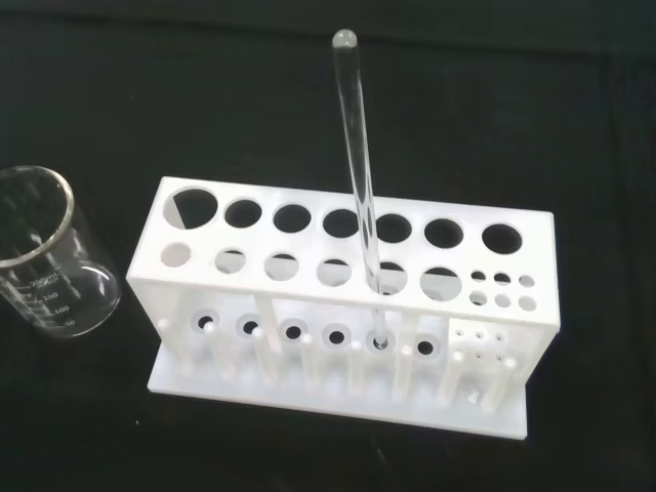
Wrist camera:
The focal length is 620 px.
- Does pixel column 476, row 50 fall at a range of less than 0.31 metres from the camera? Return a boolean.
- False
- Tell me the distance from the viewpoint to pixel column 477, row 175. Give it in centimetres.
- About 47.9 centimetres.
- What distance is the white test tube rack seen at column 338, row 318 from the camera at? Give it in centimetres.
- About 41.0 centimetres.
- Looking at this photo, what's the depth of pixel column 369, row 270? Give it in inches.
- About 12.7 inches.
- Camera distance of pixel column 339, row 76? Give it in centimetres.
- About 20.4 centimetres.
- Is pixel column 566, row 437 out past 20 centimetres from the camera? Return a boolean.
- True
